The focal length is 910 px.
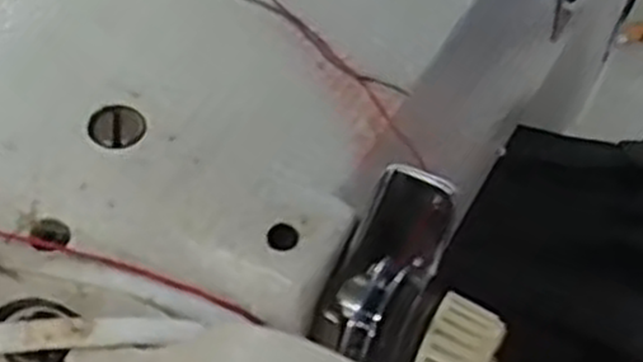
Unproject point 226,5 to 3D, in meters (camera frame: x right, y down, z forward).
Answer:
(-0.014, -0.026, 0.136)

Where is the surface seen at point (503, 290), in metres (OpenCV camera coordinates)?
(0.071, 0.042, 0.355)

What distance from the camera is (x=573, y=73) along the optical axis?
16.35 inches

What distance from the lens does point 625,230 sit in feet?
1.19

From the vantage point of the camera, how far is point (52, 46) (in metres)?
0.13

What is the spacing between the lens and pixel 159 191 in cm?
11.5

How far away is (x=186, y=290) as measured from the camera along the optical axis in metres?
0.11

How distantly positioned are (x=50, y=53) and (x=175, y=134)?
0.02 m

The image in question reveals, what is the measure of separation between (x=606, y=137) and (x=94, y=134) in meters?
0.35

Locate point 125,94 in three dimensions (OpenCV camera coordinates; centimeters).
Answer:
(-2.7, -1.2, 12.3)

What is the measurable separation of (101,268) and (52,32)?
1.68 inches

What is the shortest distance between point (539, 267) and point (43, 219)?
0.928 ft

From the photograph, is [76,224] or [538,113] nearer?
[76,224]

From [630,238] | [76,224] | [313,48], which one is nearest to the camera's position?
[76,224]

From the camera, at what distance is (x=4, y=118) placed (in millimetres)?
120

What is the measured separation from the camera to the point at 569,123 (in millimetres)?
422

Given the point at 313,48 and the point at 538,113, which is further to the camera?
the point at 538,113

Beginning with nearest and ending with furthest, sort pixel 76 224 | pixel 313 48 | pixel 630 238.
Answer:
pixel 76 224, pixel 313 48, pixel 630 238

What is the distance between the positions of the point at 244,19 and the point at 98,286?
4.9 centimetres

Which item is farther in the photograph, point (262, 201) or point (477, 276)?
point (477, 276)

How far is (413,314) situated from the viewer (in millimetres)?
116

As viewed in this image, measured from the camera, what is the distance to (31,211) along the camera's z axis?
0.11m

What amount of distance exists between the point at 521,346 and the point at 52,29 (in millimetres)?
238
